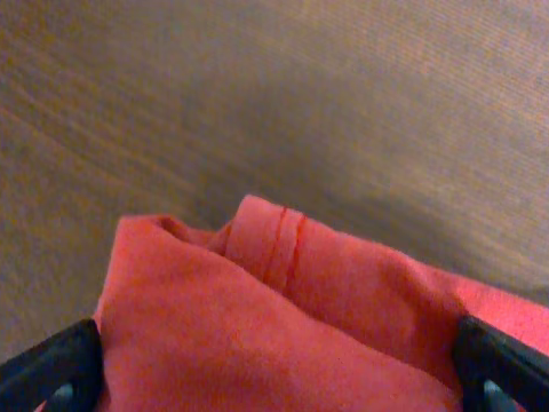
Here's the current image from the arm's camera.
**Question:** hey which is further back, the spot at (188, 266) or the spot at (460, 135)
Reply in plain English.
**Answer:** Of the spot at (188, 266) and the spot at (460, 135), the camera is farther from the spot at (460, 135).

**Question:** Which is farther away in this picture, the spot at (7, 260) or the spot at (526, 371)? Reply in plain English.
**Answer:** Looking at the spot at (7, 260) and the spot at (526, 371), the one further back is the spot at (7, 260).

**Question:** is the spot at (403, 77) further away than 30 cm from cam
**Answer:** no

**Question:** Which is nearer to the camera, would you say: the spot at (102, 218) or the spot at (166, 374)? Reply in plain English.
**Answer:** Of the spot at (102, 218) and the spot at (166, 374), the lower depth value goes to the spot at (166, 374).

